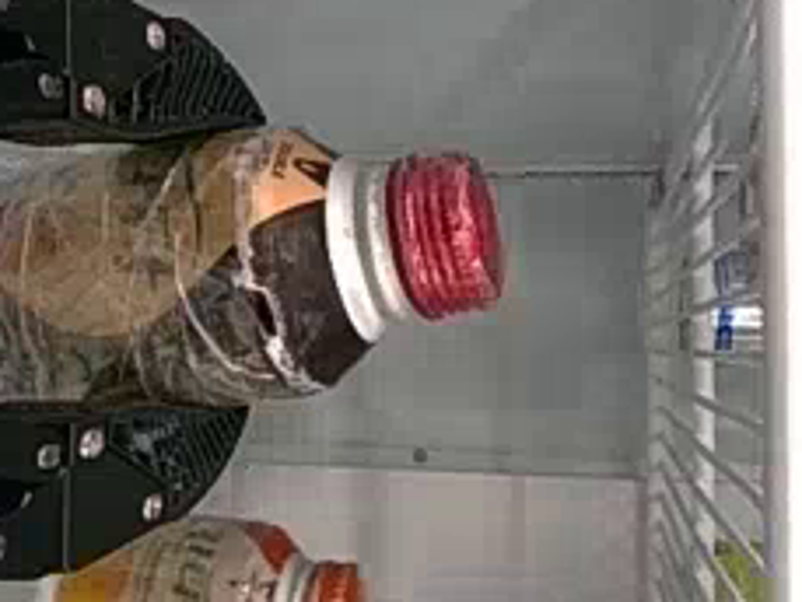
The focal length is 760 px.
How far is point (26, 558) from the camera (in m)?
0.111
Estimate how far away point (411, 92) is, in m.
0.340
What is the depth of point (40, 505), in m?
0.112
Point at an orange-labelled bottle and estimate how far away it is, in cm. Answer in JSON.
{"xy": [208, 593], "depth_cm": 32.4}
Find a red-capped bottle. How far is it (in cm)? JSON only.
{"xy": [197, 271], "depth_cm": 13.4}
